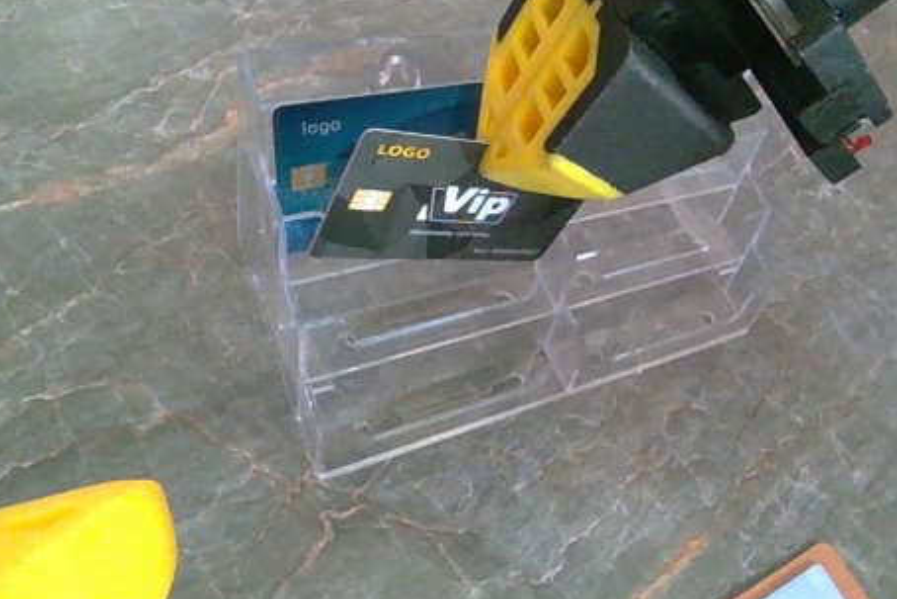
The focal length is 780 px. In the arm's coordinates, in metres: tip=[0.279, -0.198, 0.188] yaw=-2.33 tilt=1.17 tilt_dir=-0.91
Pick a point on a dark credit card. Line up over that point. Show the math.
Dark credit card: at (415, 198)
Where the gripper would land: below the image
Error right in the image ≈ -0.015 m
Error up in the image ≈ 0.121 m
Image right, in the arm's axes = (cos(yaw), sin(yaw)) = (cos(-2.33), sin(-2.33)) = (-0.688, -0.725)
Image up, in the arm's axes = (-sin(yaw), cos(yaw)) = (0.725, -0.688)
Move = error right × image right + error up × image up = -0.015 × (-0.688, -0.725) + 0.121 × (0.725, -0.688) = (0.098, -0.072) m
Target = tip + move = (0.279, -0.198) + (0.098, -0.072) = (0.377, -0.270) m
Distance to move = √(0.098² + (-0.072)²) = 0.122 m
Lined up to begin with (within 0.02 m)? 0.122 ≥ 0.02, so no
